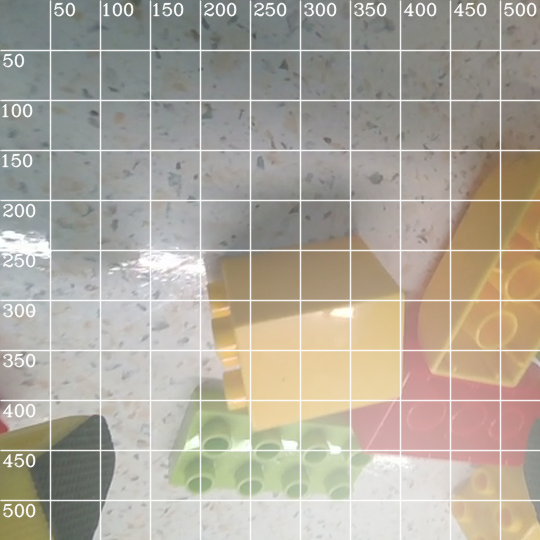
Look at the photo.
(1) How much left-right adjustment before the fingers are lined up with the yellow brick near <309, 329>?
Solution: Left: 0.2 centimetres.
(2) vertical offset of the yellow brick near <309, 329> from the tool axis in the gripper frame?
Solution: Up: 1.2 centimetres.
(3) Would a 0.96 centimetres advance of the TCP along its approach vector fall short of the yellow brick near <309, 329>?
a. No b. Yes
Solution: b
